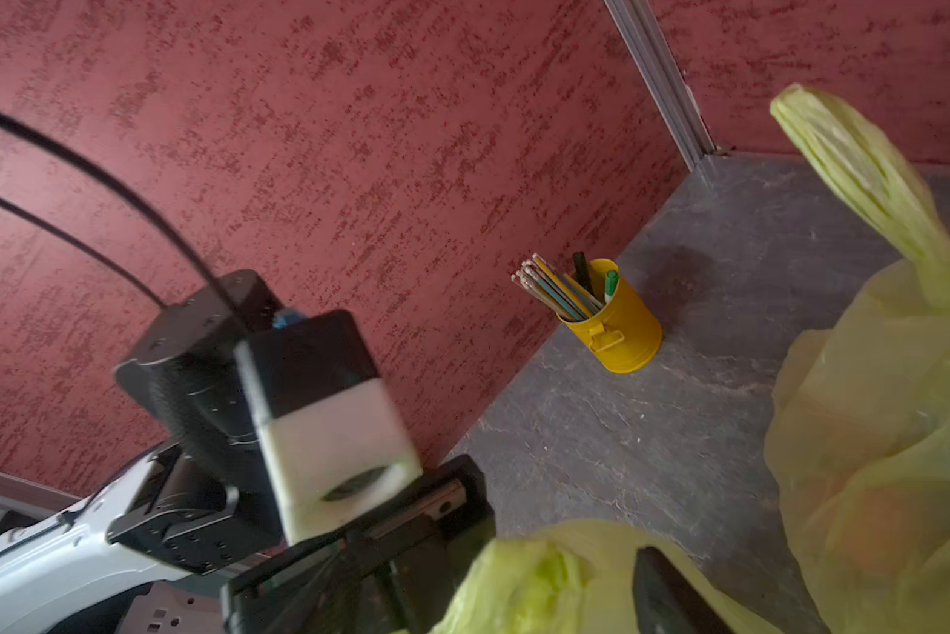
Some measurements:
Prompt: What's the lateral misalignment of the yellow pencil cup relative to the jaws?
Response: 0.154 m right

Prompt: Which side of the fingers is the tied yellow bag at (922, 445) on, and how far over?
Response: 0.213 m right

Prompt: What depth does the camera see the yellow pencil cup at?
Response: ~0.493 m

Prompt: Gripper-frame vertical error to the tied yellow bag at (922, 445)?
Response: 0.044 m down

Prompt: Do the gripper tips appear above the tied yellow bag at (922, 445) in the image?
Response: no

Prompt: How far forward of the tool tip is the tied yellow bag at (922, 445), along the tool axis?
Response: ~0.098 m

